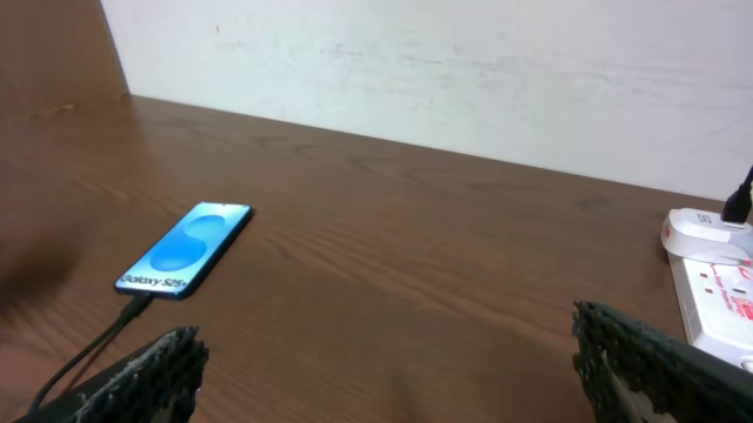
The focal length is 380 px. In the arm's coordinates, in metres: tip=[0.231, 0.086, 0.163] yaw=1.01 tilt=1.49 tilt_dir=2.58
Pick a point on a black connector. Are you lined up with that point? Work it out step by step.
Black connector: at (738, 205)
Going straight down, the gripper lands: below the image
Error right in the image: about 0.333 m
Error up in the image: about 0.240 m
Image right, in the arm's axes = (cos(yaw), sin(yaw)) = (cos(1.01), sin(1.01)) = (0.532, 0.847)
Image up, in the arm's axes = (-sin(yaw), cos(yaw)) = (-0.847, 0.532)
Move = error right * image right + error up * image up = 0.333 * (0.532, 0.847) + 0.240 * (-0.847, 0.532) = (-0.026, 0.410) m
Target = tip + move = (0.231, 0.086) + (-0.026, 0.410) = (0.205, 0.496) m
Length of the move = sqrt((-0.026)^2 + 0.410^2) = 0.411 m
Lined up (within 0.02 m)? 0.411 >= 0.02, so no
